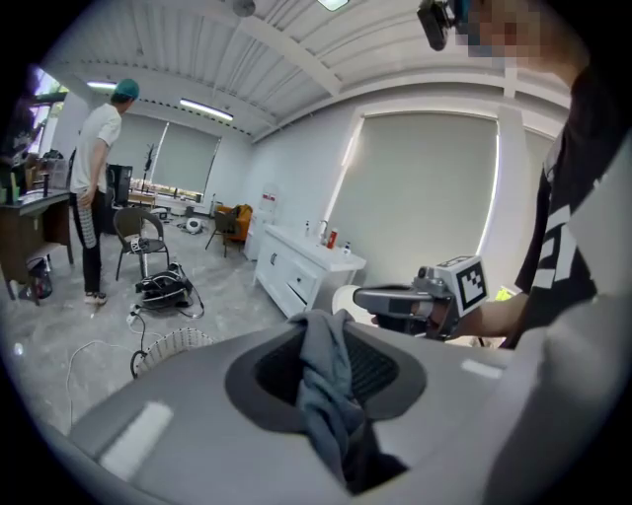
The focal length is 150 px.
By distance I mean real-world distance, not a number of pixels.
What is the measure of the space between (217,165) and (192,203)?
1.362m

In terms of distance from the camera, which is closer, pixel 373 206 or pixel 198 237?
pixel 373 206

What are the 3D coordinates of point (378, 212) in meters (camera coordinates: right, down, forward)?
(0.577, -0.381, 1.371)

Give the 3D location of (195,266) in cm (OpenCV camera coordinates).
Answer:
(-157.6, 19.6, 155.4)

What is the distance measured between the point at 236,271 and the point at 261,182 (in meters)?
2.175

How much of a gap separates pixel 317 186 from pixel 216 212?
1.582m

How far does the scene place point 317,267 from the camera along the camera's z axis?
100.3 centimetres

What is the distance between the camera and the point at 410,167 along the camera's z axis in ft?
3.791

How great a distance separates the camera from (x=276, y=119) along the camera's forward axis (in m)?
2.546

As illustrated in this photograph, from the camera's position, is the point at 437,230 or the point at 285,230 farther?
the point at 285,230

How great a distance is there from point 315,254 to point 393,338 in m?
0.964

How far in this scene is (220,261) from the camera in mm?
1938

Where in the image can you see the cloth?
[331, 380]

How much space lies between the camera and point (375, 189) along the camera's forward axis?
139.7cm

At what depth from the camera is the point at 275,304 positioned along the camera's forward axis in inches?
61.16

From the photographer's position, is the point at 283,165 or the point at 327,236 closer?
the point at 327,236

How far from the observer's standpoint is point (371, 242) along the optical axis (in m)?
1.402

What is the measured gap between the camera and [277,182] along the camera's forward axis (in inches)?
98.07
